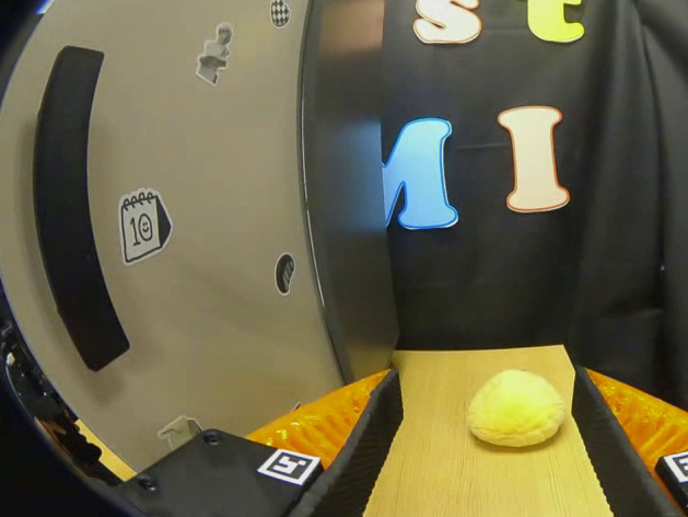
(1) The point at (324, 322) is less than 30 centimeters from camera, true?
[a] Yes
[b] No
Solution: b
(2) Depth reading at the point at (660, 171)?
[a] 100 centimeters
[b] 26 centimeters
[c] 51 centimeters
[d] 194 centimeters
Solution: c
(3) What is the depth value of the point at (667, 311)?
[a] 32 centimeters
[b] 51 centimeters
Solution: b
